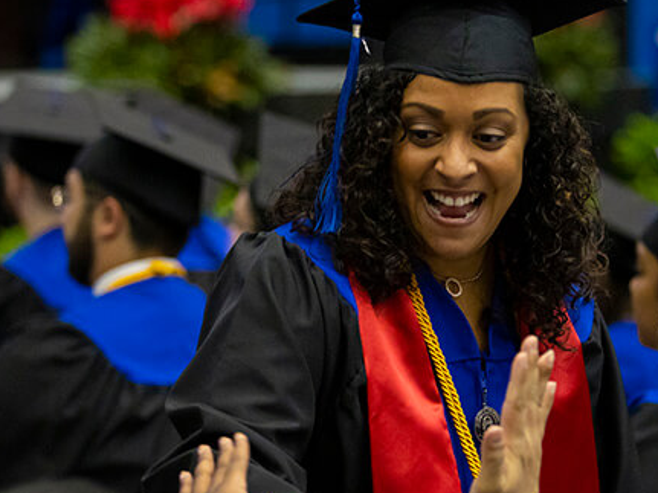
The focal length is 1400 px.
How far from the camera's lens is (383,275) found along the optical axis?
231 cm

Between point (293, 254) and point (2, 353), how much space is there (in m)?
1.82

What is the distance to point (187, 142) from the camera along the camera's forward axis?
170 inches

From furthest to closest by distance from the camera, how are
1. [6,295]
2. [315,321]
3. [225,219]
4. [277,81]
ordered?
[277,81], [225,219], [6,295], [315,321]

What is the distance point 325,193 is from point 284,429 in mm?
482

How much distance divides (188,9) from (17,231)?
1.74 metres

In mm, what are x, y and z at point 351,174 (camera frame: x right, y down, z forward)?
(39, -120, 2356)

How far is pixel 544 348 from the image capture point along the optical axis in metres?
2.41

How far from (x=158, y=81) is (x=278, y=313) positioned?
6.64 m

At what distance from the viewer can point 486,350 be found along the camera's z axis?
95.0 inches

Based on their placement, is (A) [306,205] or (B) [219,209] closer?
(A) [306,205]

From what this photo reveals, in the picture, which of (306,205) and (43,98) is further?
(43,98)

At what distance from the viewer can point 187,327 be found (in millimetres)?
3898

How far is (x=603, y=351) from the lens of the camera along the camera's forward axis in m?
2.48

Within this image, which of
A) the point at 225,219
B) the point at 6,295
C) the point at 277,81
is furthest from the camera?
the point at 277,81

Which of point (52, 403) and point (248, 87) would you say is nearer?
point (52, 403)

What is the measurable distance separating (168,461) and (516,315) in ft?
2.33

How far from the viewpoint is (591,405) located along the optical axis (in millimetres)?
2403

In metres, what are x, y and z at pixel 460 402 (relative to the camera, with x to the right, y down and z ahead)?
(0.22, 0.26, 2.32)

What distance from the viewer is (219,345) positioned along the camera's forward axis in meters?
2.14

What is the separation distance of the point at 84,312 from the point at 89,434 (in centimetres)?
36

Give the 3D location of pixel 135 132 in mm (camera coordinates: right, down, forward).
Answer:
(-569, -336, 4188)

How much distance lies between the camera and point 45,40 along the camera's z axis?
1364 centimetres
